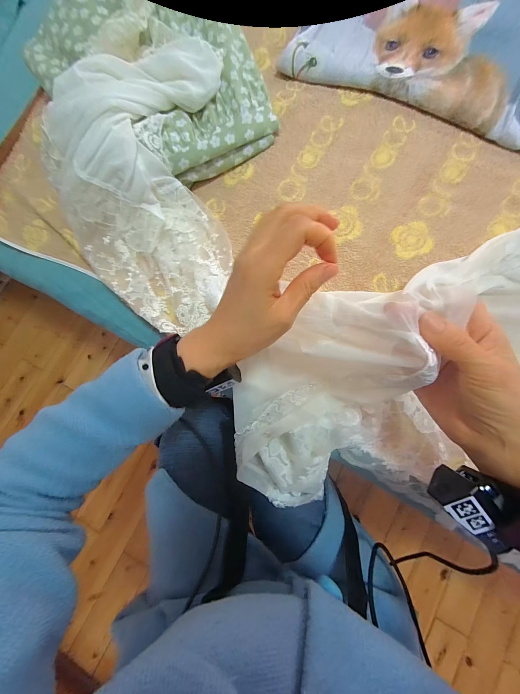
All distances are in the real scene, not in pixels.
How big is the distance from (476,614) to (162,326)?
105.7 centimetres

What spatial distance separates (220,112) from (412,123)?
27.3 cm

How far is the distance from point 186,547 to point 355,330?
1.157ft

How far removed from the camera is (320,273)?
0.189 m

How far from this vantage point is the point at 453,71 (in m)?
0.372

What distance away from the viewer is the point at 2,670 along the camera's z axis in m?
0.130

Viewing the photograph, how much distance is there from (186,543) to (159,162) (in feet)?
1.653

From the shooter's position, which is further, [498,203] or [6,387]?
[6,387]

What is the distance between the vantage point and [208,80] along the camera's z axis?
344 mm

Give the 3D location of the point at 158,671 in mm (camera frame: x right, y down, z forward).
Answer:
(-46, 148, 118)

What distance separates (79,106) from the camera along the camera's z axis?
0.306m

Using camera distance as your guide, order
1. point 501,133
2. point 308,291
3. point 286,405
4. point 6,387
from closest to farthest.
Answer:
point 308,291 → point 286,405 → point 501,133 → point 6,387

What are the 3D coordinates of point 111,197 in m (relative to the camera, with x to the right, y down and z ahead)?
(-0.200, -0.202, 0.349)

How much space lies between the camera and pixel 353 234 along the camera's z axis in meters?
0.359

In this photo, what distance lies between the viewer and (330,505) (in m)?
0.390

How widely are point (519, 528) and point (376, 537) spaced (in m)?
0.668

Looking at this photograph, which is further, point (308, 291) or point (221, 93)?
point (221, 93)

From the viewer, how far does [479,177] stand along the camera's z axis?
0.348 m

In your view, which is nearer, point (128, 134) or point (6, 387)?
point (128, 134)

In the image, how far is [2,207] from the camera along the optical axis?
447 mm

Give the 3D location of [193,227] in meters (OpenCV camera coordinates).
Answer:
(-0.099, -0.177, 0.385)

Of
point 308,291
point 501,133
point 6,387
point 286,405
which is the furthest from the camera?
point 6,387

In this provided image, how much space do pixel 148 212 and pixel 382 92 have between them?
0.381m
